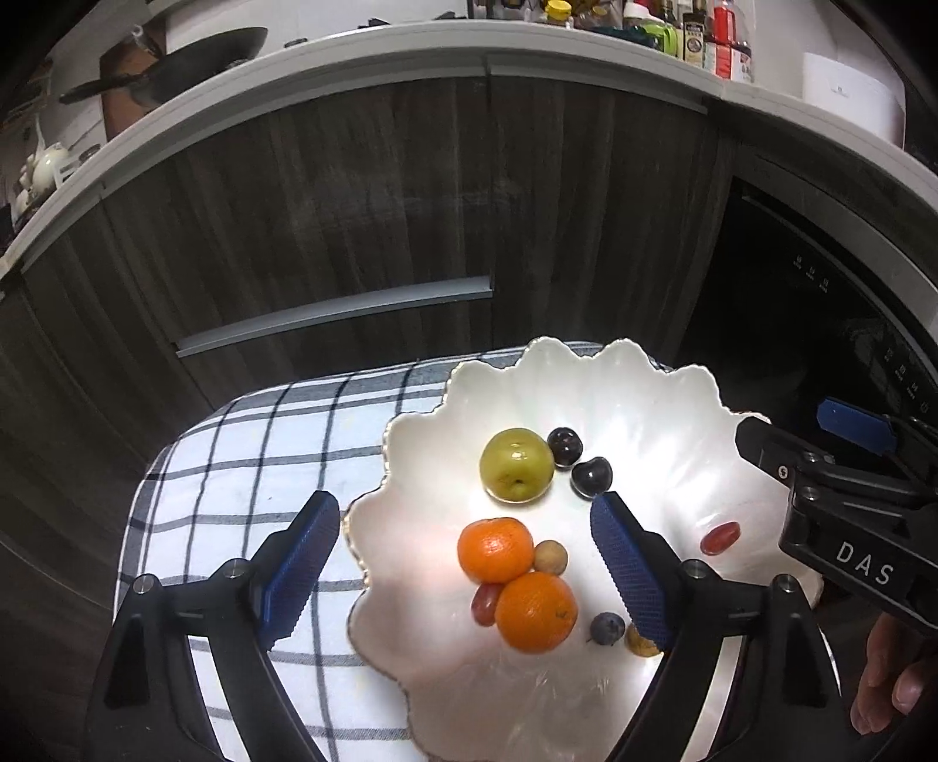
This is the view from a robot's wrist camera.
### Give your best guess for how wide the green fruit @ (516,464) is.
0.046 m.

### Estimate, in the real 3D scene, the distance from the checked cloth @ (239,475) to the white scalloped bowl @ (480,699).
0.254 m.

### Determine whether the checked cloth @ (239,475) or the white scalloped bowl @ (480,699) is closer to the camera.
The white scalloped bowl.

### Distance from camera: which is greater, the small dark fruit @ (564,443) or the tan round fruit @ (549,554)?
The small dark fruit.

